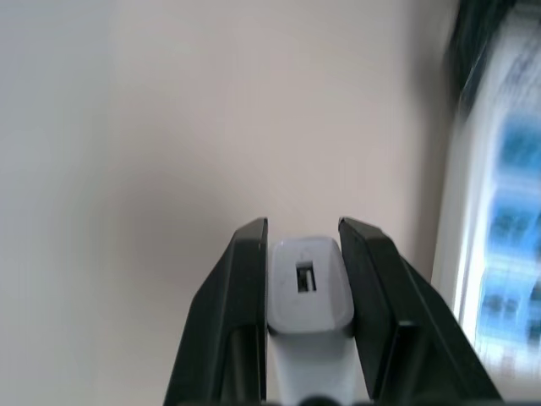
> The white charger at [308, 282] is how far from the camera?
Around 8.5 cm.
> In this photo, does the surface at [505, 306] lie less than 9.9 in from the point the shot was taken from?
Yep.
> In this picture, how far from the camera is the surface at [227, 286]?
Around 6.7 cm.
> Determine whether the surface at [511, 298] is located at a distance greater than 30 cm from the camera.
Nope.
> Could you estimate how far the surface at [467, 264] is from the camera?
Around 16.4 cm.
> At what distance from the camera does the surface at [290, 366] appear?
Around 8.1 cm.
